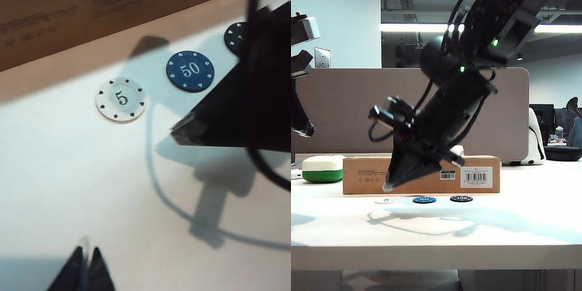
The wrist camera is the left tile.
gripper approach distance the white chip at pixel (121, 99): 0.167 m
TCP delta to the black chip at pixel (236, 35): right by 0.106 m / up by 0.002 m / forward by 0.228 m
hand lateral shift for the white chip at pixel (121, 99): right by 0.009 m
